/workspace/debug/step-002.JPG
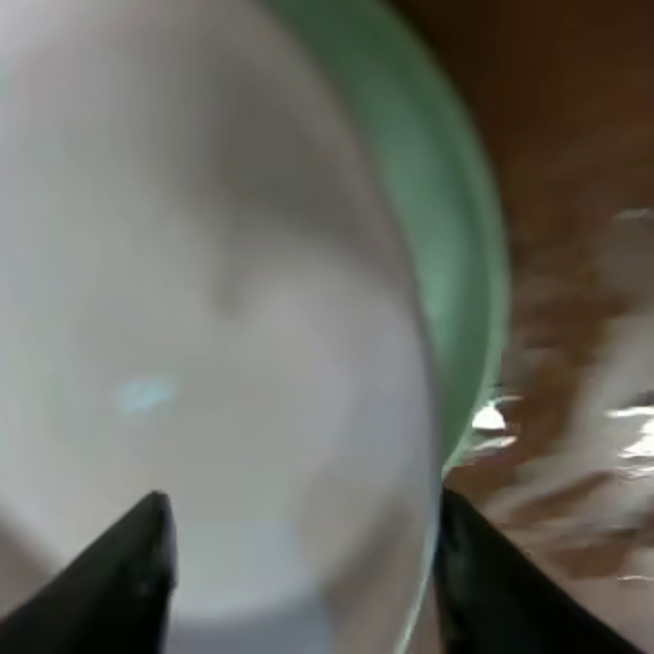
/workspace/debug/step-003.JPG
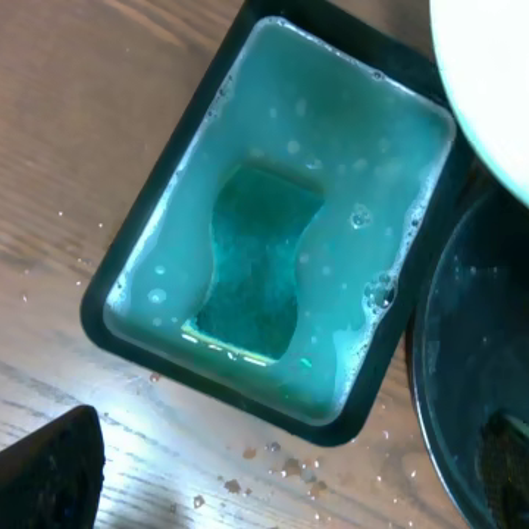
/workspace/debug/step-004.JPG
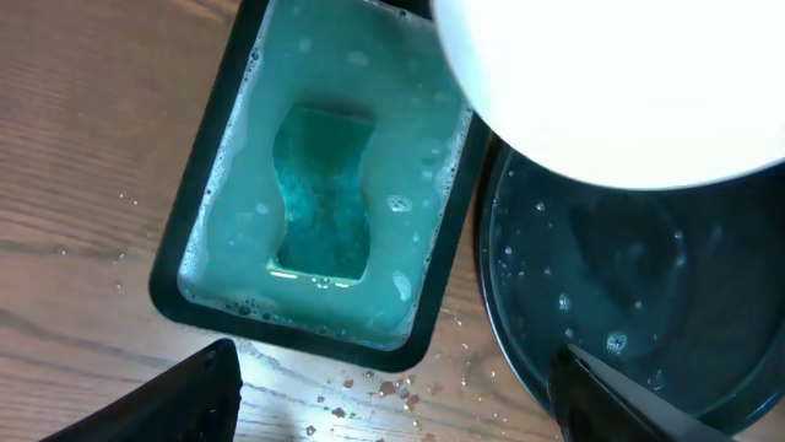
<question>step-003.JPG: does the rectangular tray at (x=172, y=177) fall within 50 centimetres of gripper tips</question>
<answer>Yes</answer>
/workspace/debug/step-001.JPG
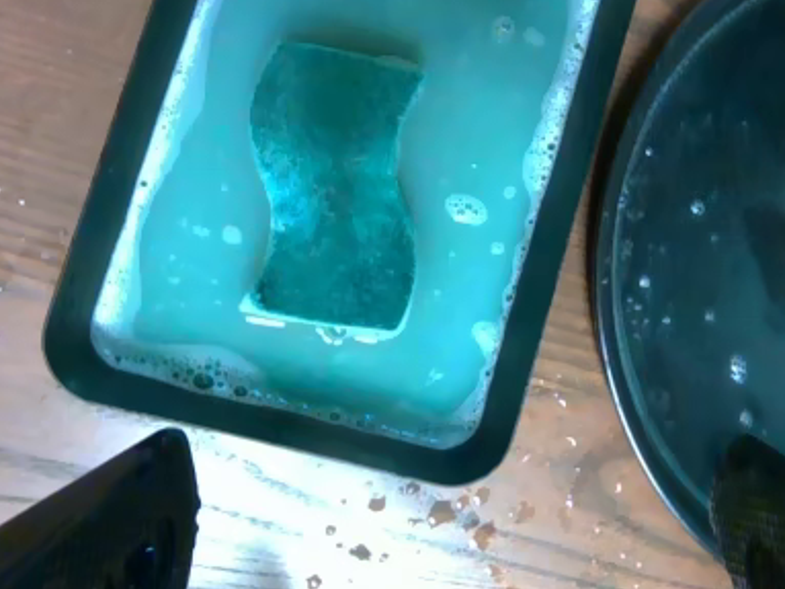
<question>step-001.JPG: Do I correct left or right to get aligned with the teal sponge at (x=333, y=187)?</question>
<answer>Relative to the end effector, the teal sponge at (x=333, y=187) falls on the left.</answer>
